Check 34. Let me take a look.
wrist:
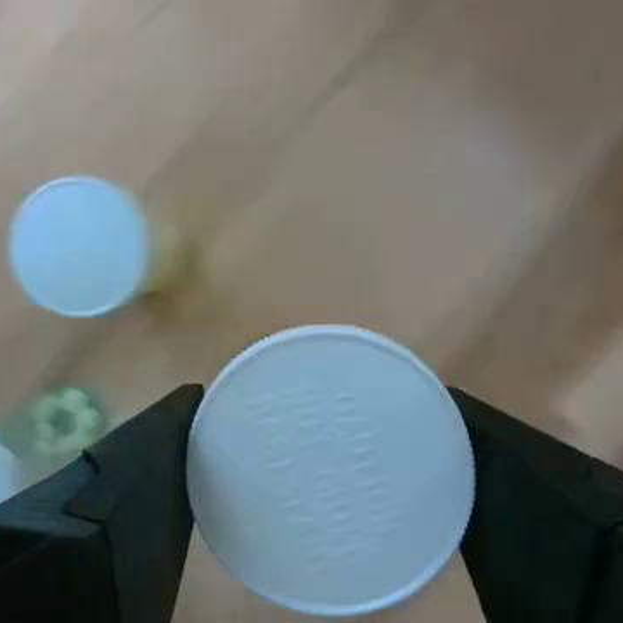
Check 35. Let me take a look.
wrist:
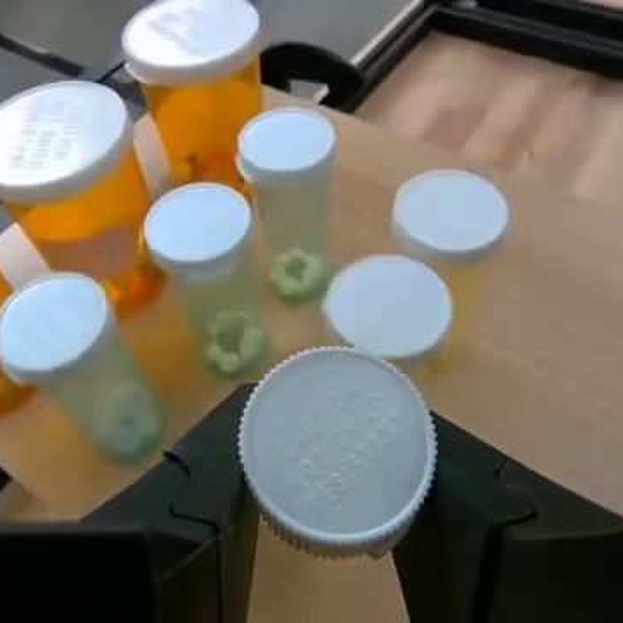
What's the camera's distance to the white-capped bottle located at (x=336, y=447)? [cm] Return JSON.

{"value_cm": 7.5}

